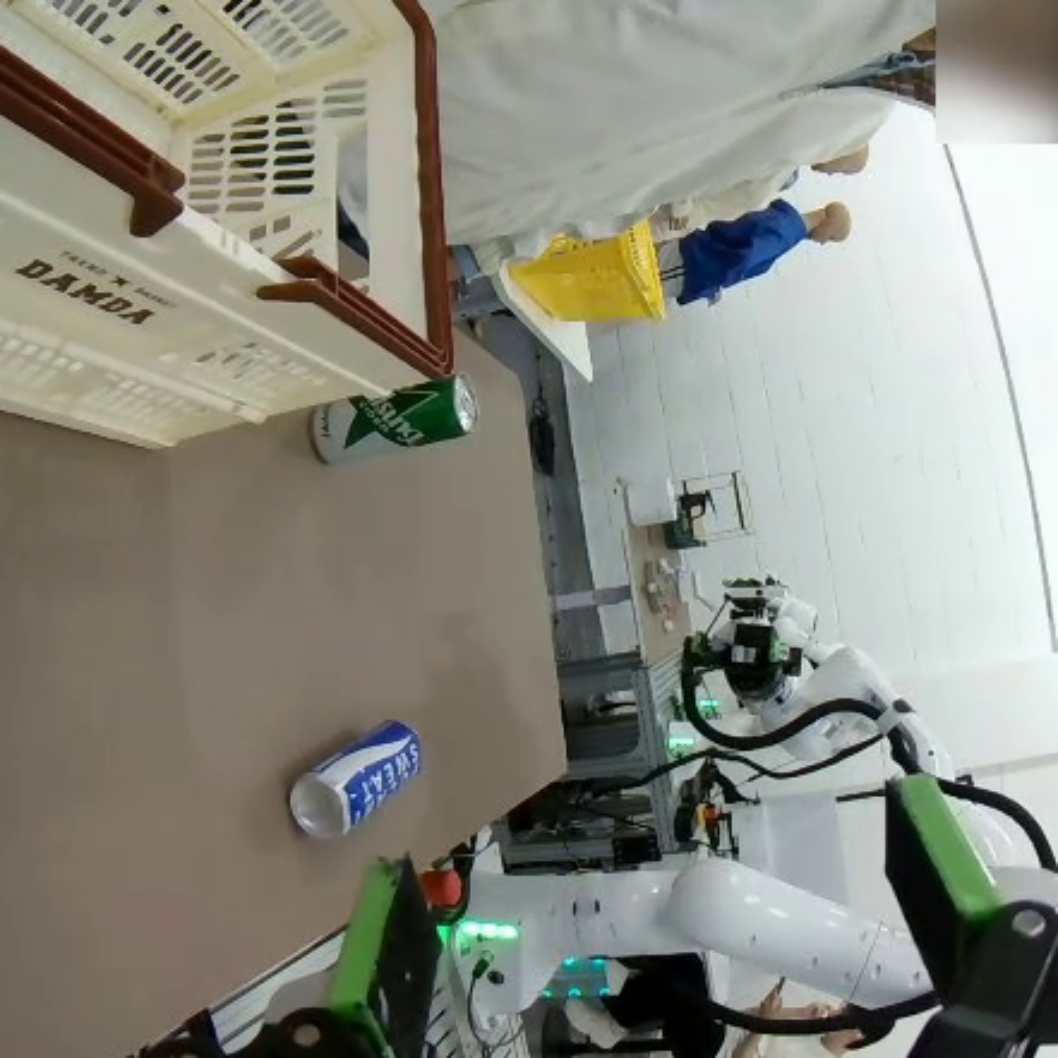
Q1. Seen in the photo, is the green can at (397, 418) positioned left or right of the basket at (109, 286)?
A1. right

Q2. The blue-and-white can at (358, 780) narrower than 100 millimeters? Reply YES or NO.
A2. YES

Q3. how far and which way, in camera directions (left/right, up/down, forward/back), is the blue-and-white can at (358, 780) from the green can at (397, 418)? Report lengths in millimeters. Count left and down and forward as positive.
A3. 15, 279, -55

Q4. Which vertical direction in the image is the basket at (109, 286) from the blue-and-white can at (358, 780)? Answer up or down.
A4. up

Q5. Which way does the green can at (397, 418) need to move relative to the camera to reach the basket at (109, 286), farther or closer?
A5. closer

